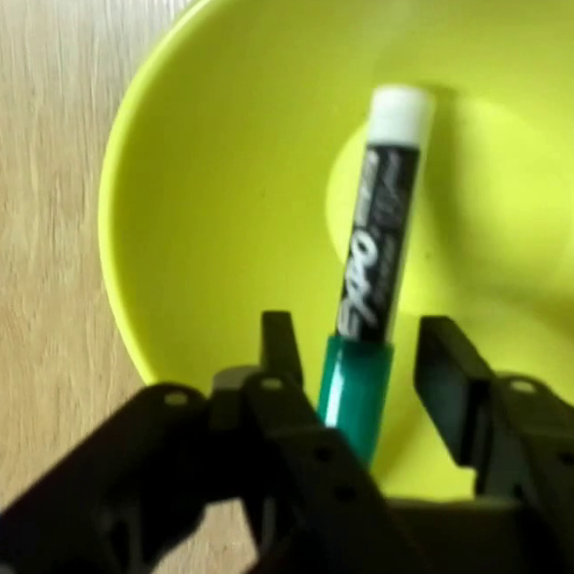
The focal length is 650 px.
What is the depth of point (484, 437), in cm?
12.8
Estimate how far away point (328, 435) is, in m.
0.103
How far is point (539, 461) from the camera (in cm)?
9.6
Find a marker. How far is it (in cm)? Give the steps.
Pixel: (360, 352)
Edge pixels: (345, 267), (400, 277)
Apparent size = sqrt((400 - 345)^2 + (277 - 267)^2) = 56 px
Real size ≈ 1.6 cm
Depth = focal length * real size / apparent size = 650 * 1.6 / 56 = 18.6 cm
